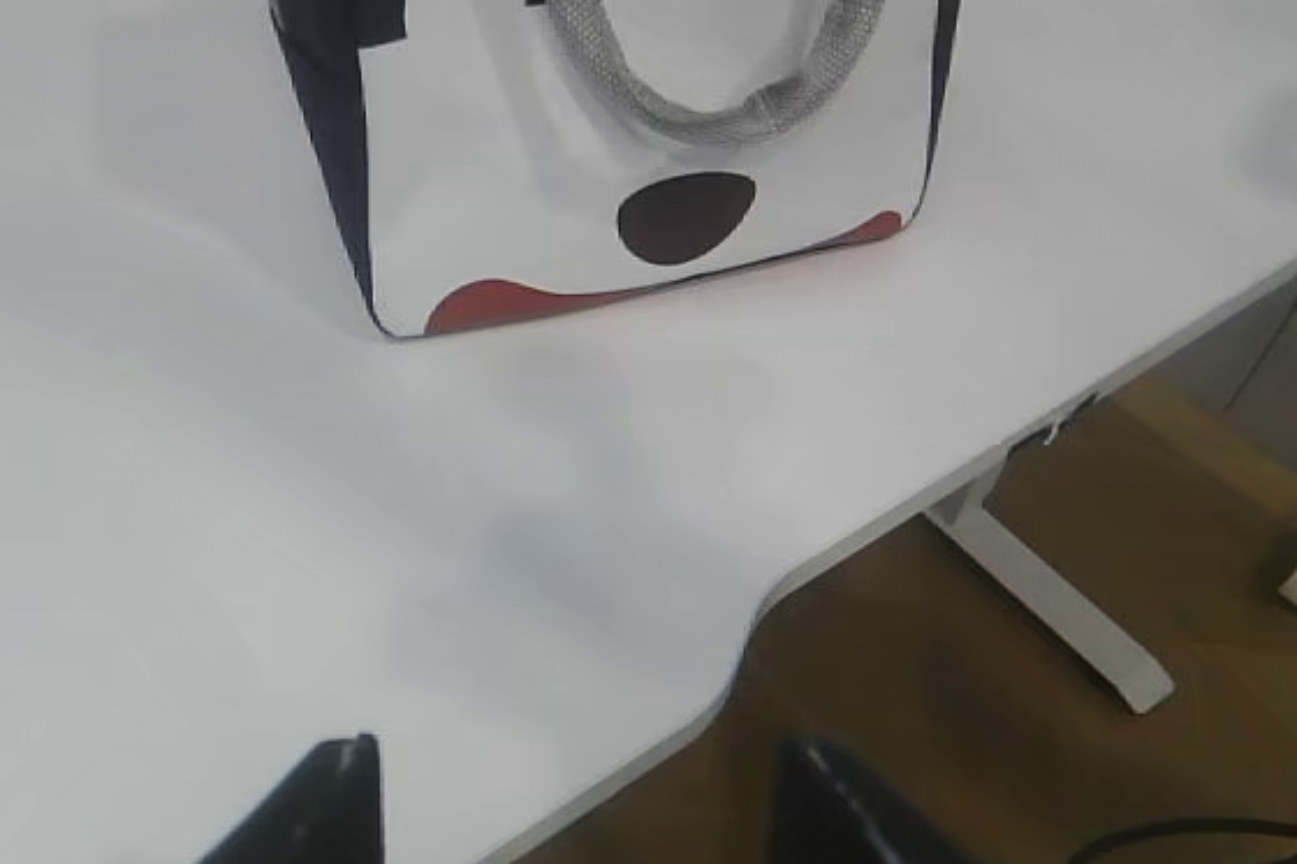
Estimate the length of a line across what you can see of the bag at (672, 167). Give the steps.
Physical size ≈ 25.1 cm
Edge pixels: (323, 167), (929, 167)
Apparent size = 929 - 323 = 606 px
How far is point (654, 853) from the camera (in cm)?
105.4
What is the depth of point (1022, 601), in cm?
120.8
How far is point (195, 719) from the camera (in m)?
0.36
